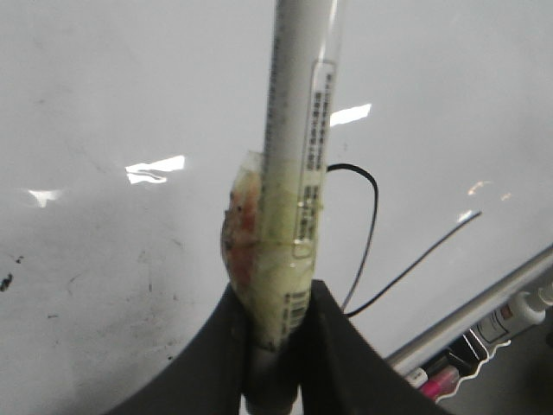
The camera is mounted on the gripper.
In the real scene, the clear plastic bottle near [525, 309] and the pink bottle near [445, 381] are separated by 0.141 m, point to point.
